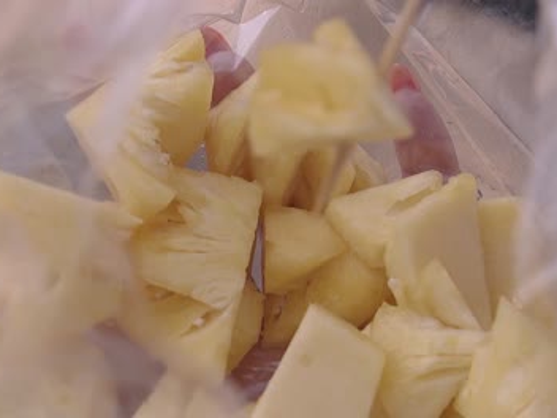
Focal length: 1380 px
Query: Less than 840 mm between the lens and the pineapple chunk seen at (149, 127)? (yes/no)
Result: yes
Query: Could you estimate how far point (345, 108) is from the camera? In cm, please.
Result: 26.0
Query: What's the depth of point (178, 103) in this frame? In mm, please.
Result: 349
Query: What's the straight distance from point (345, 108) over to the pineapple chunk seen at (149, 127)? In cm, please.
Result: 9.6
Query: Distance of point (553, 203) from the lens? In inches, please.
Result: 12.2
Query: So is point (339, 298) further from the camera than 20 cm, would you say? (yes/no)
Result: yes
